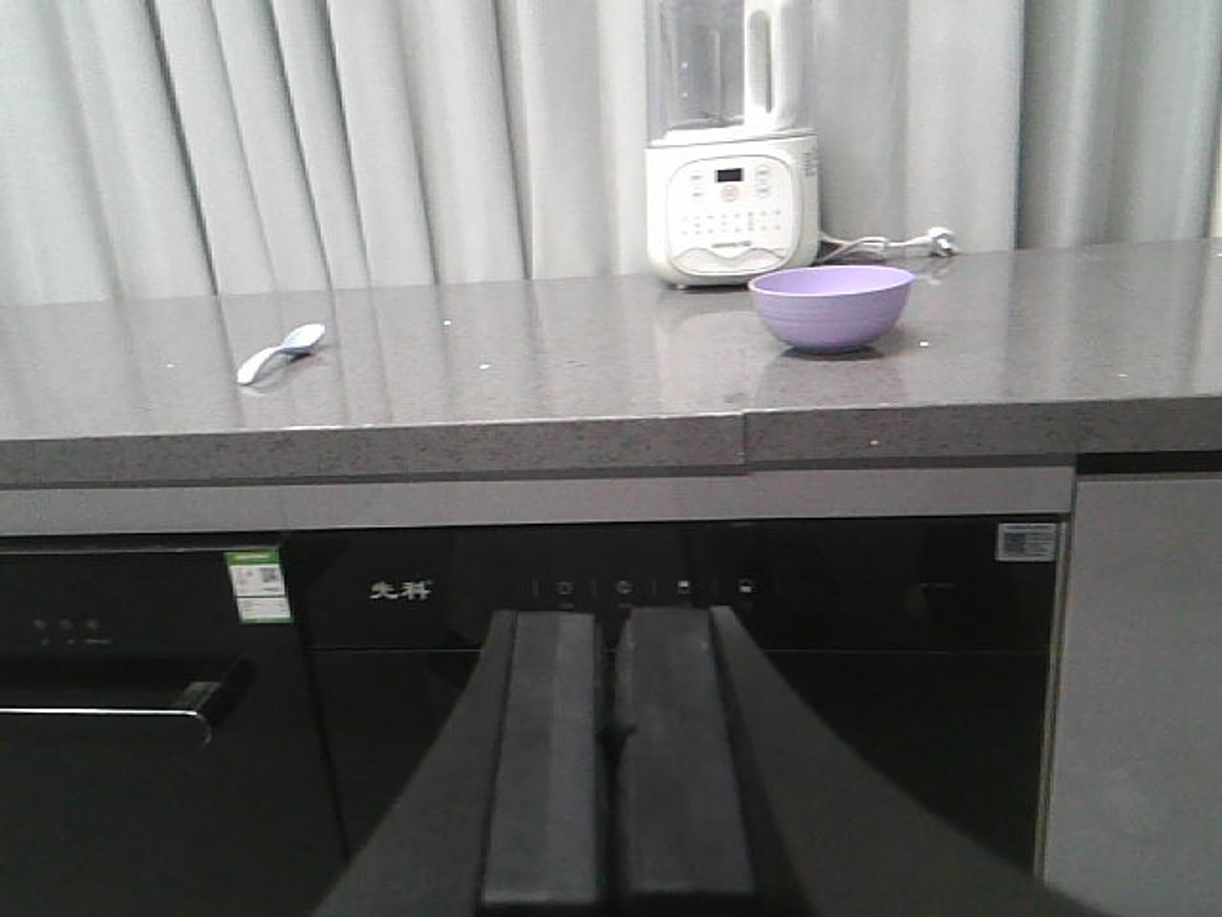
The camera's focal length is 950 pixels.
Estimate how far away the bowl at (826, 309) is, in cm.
75.3
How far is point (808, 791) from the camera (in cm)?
7.8
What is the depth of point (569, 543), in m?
0.735
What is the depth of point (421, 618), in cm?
77.5
